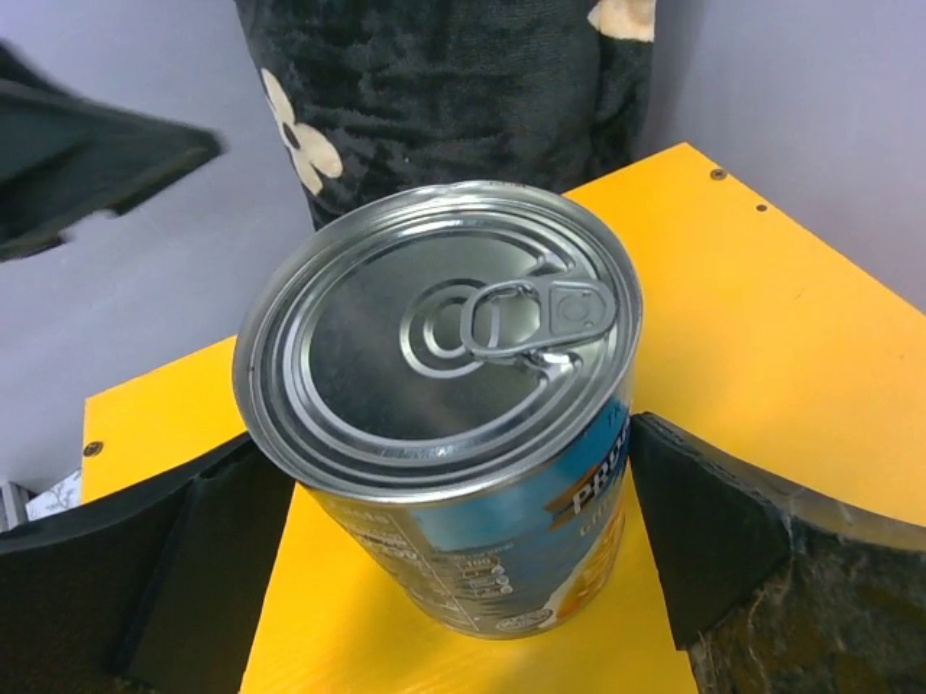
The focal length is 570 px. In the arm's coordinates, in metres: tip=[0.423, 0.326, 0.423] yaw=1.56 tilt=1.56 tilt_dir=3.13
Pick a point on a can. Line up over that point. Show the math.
Can: at (436, 357)
Where the gripper would land: (465, 424)
Error right in the picture ~ 0.003 m
Error up in the picture ~ -0.013 m, ignoring height (the point only appears above the landing spot because of the viewpoint)
Picture right, in the arm's axes = (cos(yaw), sin(yaw)) = (cos(1.56), sin(1.56)) = (0.011, 1.000)
Picture up, in the arm's axes = (-sin(yaw), cos(yaw)) = (-1.000, 0.011)
Move = error right * picture right + error up * picture up = 0.003 * (0.011, 1.000) + (-0.013) * (-1.000, 0.011) = (0.013, 0.003) m
New position = tip + move = (0.423, 0.326) + (0.013, 0.003) = (0.436, 0.329) m
Length of the move = sqrt(0.013**2 + 0.003**2) = 0.013 m
Lined up to begin with (within 0.02 m)? 0.013 < 0.02, so yes
